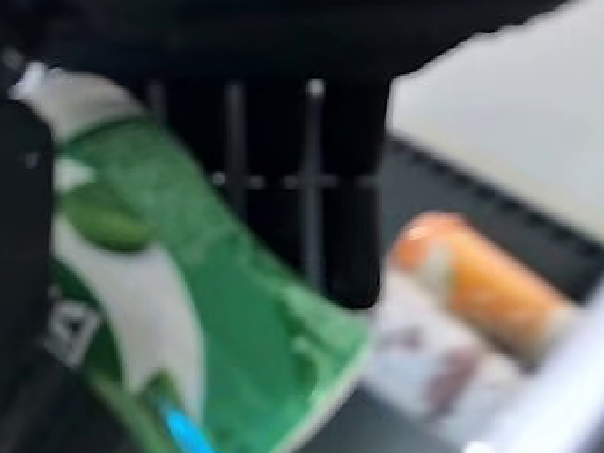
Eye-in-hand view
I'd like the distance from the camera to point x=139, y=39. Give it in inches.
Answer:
2.5
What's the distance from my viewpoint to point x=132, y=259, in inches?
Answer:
3.0
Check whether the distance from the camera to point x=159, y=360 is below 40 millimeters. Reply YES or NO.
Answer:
NO
